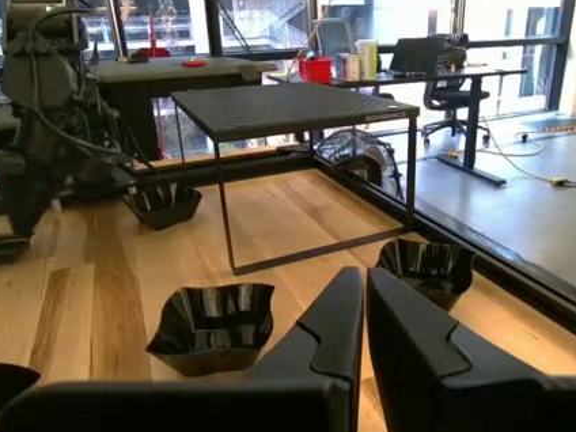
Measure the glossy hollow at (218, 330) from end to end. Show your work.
True span ≈ 8.8 cm
Opposite edges: (156, 330), (271, 330)
Span in the image = 271 − 156 = 115 px
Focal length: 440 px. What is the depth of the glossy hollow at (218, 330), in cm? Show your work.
Depth = focal length × true span ÷ span in the image = 440 × 8.8 ÷ 115 = 33.7 cm
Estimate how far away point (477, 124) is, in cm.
334.1
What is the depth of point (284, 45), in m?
3.695
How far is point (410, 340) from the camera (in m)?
0.069
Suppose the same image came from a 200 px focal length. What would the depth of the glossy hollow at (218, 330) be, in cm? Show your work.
Depth = focal length × true span ÷ span in the image = 200 × 8.8 ÷ 115 = 15.3 cm
